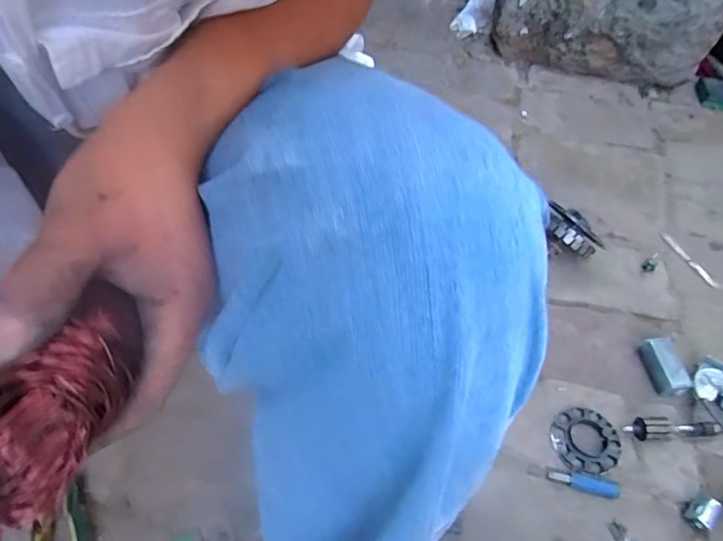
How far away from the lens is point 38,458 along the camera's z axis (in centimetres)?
15.9

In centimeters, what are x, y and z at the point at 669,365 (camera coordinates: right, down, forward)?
(36.8, 11.4, 62.2)

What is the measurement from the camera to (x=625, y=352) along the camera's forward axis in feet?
2.198

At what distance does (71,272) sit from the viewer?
17.5 centimetres

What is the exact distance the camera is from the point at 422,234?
0.514 ft

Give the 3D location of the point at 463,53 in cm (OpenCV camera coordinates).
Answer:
(22.2, -47.4, 113.4)

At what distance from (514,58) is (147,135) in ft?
3.300

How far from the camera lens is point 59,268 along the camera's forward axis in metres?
0.173

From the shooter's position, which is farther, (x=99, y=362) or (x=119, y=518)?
(x=119, y=518)

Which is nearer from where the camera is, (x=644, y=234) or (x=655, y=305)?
(x=655, y=305)

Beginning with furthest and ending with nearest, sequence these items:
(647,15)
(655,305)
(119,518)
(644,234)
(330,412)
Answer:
(647,15), (644,234), (655,305), (119,518), (330,412)

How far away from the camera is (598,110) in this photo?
3.329 feet

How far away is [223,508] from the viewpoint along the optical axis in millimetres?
549

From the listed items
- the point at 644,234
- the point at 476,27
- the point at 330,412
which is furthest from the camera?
the point at 476,27

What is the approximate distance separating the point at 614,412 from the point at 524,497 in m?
0.151

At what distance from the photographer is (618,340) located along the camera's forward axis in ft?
2.234

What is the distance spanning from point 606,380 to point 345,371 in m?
0.572

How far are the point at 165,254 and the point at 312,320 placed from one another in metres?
0.072

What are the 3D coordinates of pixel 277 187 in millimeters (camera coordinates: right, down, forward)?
(-29, -29, 179)

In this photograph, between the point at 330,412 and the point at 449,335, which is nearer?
the point at 449,335

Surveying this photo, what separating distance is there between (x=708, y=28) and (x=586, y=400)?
755 mm

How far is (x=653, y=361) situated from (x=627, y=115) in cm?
56.6

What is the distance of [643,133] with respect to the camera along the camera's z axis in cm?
97.3
